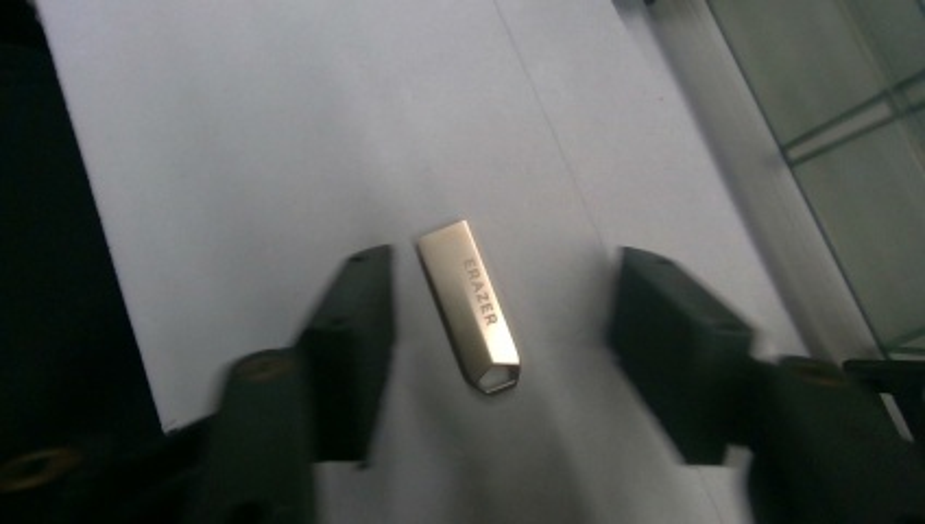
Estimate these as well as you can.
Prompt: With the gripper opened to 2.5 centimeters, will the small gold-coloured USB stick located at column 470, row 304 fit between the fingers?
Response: Yes

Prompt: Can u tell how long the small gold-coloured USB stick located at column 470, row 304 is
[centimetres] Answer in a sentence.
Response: Physically, the small gold-coloured USB stick located at column 470, row 304 is about 3.9 centimeters in length.

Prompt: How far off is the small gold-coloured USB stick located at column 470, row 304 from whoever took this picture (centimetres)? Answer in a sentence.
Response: From the look of it, the small gold-coloured USB stick located at column 470, row 304 is 10.5 centimeters from the camera.

